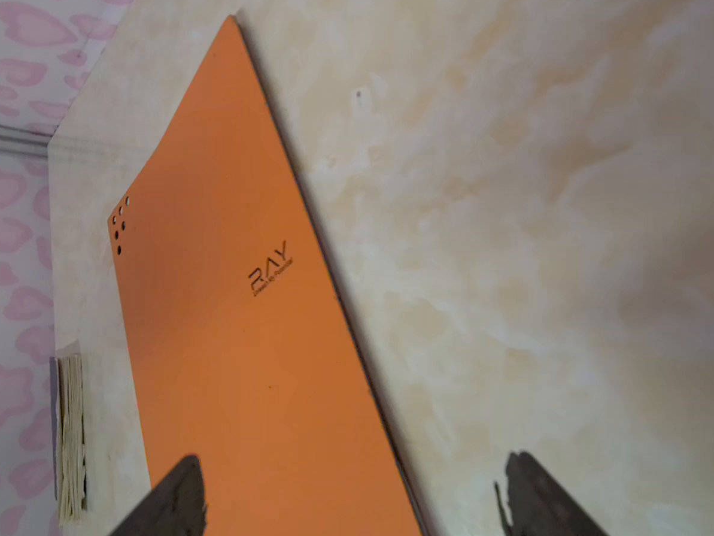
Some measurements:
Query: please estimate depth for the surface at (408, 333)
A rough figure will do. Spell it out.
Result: Seventeen centimetres.
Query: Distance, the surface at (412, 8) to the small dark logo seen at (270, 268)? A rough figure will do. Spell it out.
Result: Fourteen centimetres.
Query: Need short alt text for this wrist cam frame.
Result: A flat panel marked RAY lies on a mottled surface, with gripper fingertips at the bottom edge.
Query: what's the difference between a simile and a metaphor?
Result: A simile compares things using words like "like" or "as", while a metaphor says one thing is another.
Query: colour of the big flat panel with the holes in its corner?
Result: Orange
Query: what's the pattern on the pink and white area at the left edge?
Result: It has rounded pink shapes, some heart-like, on a paler background.
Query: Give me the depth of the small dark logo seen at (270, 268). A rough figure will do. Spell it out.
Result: Twenty-three centimetres.
